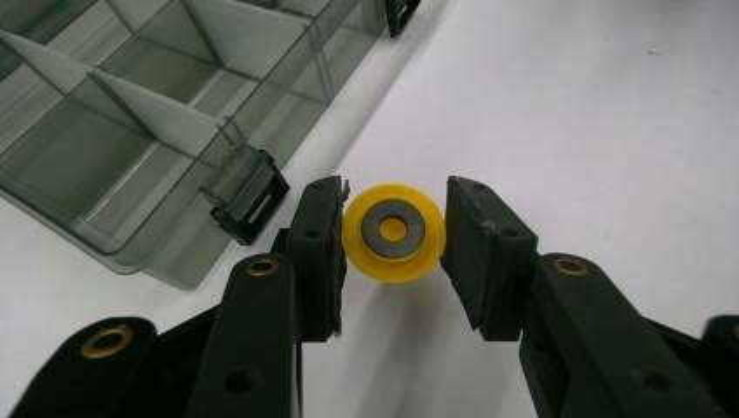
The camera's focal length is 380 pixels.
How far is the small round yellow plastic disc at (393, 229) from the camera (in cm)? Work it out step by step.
Actual size: about 2.5 cm
Edge pixels: (393, 185), (393, 283)
Size in the image = 283 - 185 = 98 px
Distance from the camera = focal length * actual size / size in the image = 380 * 2.5 / 98 = 9.7 cm
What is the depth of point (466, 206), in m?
0.087
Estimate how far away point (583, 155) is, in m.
0.143
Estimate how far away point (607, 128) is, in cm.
14.8
